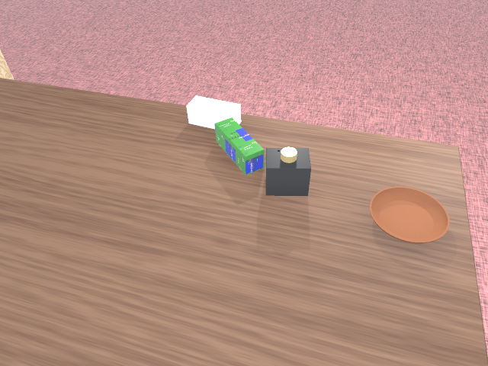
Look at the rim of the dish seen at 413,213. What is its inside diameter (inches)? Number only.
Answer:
4
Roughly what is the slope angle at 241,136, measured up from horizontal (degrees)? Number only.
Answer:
0
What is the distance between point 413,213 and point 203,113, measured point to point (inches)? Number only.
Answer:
16
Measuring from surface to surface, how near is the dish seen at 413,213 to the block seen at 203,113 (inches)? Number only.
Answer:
12
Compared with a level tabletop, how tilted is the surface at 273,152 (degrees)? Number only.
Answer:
0
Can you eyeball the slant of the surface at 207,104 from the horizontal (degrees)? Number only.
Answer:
0
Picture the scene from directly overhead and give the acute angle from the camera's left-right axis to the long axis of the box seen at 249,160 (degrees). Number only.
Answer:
60
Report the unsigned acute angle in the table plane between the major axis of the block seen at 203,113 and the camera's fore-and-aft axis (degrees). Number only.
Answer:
67
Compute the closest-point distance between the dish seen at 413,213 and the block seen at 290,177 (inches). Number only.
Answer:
4
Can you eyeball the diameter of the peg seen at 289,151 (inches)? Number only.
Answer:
1
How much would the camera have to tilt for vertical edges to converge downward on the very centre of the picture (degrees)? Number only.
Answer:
47
